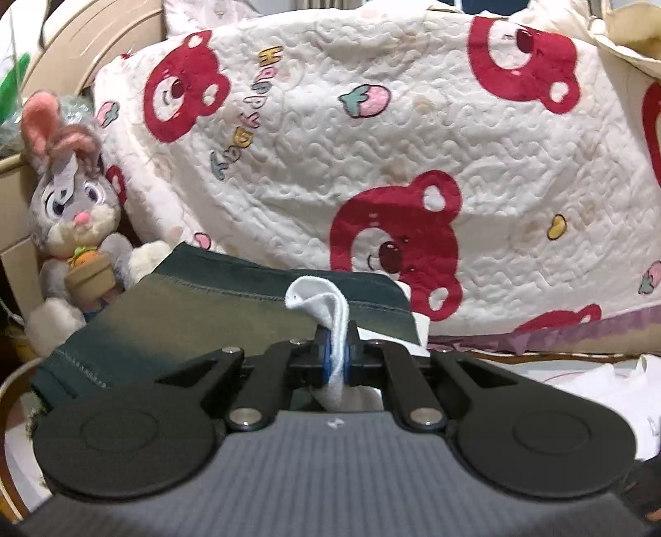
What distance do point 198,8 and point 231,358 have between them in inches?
52.27

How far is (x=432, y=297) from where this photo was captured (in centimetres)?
47.7

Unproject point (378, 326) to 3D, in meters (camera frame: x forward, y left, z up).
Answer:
(0.229, -0.034, -0.054)

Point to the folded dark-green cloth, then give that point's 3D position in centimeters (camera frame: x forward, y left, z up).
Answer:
(206,313), at (21.8, 9.6, -4.4)

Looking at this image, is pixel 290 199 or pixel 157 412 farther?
pixel 290 199

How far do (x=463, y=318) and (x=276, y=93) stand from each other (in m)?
0.472

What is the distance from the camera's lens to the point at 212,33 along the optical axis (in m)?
0.453

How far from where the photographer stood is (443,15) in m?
0.353

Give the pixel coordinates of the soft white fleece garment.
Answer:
(326, 305)

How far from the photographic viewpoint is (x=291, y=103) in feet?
1.411

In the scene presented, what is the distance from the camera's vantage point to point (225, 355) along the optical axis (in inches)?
3.63

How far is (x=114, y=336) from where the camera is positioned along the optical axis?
0.165m

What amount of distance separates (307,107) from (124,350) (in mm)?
400

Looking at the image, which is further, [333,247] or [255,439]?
[333,247]

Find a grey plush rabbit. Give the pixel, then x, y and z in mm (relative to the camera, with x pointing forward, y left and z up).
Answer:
(74, 206), at (373, 430, 80)

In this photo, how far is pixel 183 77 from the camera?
47.4cm

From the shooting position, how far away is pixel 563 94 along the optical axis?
32.2 centimetres

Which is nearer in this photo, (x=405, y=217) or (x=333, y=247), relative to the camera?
(x=405, y=217)

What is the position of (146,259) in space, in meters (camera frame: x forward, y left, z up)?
(0.454, 0.317, -0.008)

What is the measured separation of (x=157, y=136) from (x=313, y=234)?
1.224ft
